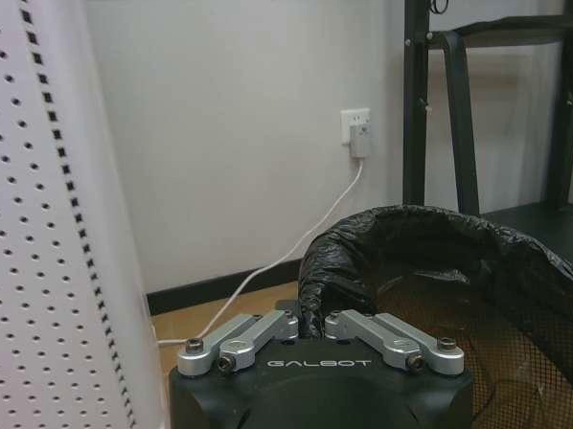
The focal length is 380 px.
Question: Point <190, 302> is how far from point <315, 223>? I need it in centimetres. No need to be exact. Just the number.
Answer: 38

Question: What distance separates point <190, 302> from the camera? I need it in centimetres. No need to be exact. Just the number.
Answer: 93

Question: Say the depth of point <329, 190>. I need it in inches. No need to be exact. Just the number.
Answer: 40

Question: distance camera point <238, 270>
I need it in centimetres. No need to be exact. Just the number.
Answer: 97

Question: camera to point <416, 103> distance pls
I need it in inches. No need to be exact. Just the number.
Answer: 35

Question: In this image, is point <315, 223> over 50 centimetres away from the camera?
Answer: yes

